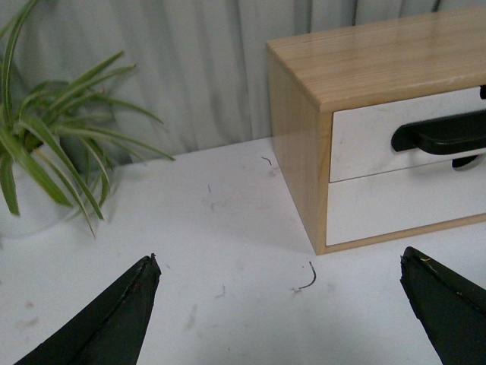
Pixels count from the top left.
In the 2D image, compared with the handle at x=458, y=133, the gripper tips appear lower.
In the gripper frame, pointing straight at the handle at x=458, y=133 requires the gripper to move down.
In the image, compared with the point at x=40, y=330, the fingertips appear higher.
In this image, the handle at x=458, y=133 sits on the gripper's right.
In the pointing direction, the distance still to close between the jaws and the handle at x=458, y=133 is 18.0 centimetres.
